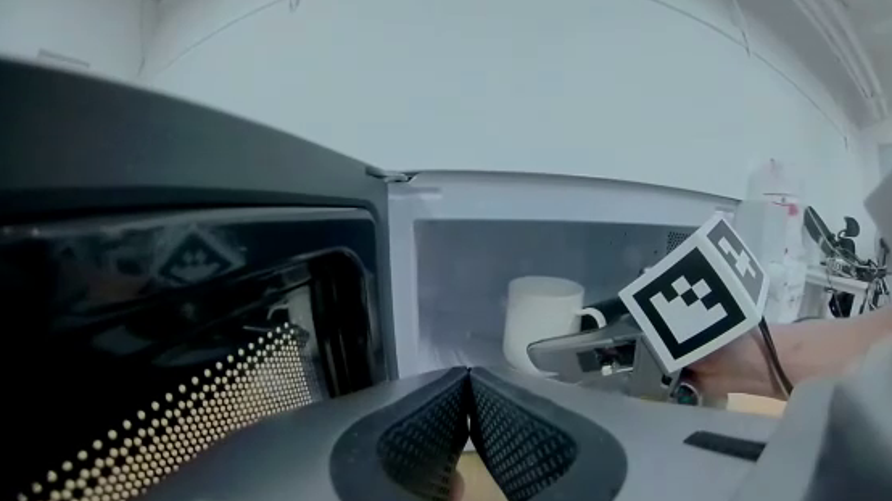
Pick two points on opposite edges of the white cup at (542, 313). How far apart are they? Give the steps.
Real size ≈ 10.1 cm
Opposite edges: (503, 345), (579, 285)
Apparent size = √((579 − 503)² + (345 − 285)²) = 97 px
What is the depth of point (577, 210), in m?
0.15
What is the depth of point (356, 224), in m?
0.10
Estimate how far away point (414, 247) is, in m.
0.16
